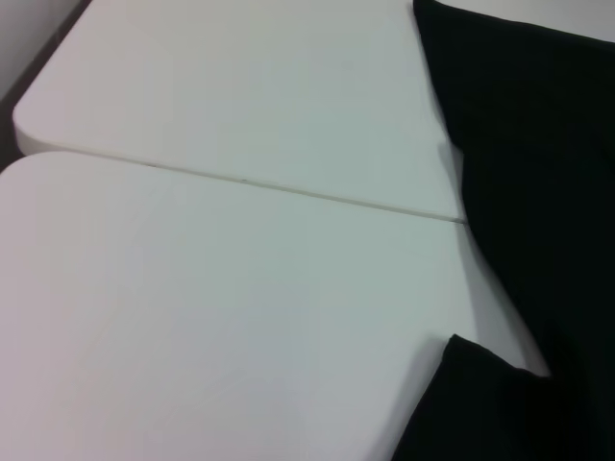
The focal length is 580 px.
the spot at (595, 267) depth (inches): 12.6
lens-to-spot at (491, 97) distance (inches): 17.0
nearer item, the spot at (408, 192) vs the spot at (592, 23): spot at (408, 192)
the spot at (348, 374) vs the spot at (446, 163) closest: spot at (348, 374)
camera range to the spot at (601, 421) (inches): 9.3
